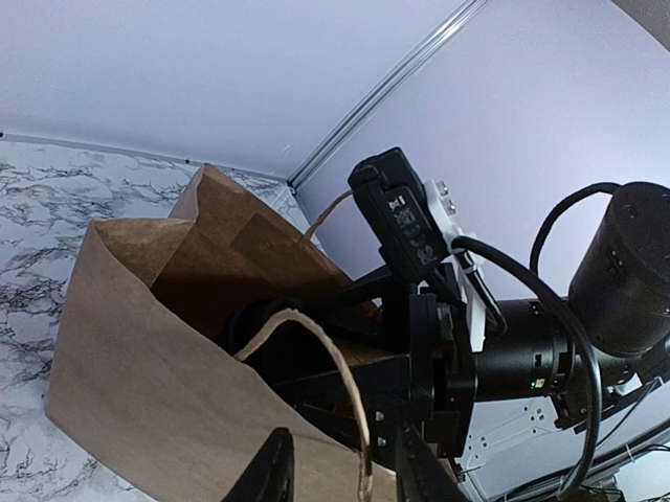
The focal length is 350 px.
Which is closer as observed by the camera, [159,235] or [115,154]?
[159,235]

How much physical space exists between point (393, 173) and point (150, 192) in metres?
0.577

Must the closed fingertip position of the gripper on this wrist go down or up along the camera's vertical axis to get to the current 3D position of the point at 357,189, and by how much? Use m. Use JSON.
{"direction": "up", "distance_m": 0.079}

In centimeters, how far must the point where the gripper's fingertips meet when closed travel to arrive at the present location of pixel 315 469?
10.4

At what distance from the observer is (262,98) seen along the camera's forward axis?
0.695 meters

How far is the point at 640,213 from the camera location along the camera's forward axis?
10.6 centimetres

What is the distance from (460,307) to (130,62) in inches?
24.39

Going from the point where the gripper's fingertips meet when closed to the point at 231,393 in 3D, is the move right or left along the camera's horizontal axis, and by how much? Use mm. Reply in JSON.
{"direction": "left", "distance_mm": 54}

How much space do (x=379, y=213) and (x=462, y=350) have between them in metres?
0.071

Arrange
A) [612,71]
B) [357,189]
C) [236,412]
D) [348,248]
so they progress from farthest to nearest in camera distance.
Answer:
[348,248] > [612,71] > [236,412] > [357,189]

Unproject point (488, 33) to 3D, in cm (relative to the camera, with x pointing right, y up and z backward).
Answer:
(35.2, 53.6, -68.1)

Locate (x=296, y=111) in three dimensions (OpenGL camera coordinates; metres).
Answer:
(-0.105, 0.345, -0.781)

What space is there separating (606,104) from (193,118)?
2.815ft

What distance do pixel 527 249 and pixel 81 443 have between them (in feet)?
2.606

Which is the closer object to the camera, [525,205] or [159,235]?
[159,235]

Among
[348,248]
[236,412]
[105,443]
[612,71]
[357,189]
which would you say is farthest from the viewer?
[348,248]

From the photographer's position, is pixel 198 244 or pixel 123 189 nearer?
pixel 198 244

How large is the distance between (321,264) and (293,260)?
0.069 ft

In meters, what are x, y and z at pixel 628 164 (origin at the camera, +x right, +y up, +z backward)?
(0.572, 0.186, -0.528)

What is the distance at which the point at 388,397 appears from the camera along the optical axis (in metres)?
0.139

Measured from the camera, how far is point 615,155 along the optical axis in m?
0.543

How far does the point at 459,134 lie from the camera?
2.434 feet

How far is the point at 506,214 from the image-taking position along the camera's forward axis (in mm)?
687

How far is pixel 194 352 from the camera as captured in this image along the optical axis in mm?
150

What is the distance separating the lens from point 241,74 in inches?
24.20

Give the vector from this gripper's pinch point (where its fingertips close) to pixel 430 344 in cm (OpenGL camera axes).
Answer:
(3.9, 1.4, -5.9)

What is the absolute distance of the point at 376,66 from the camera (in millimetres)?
769
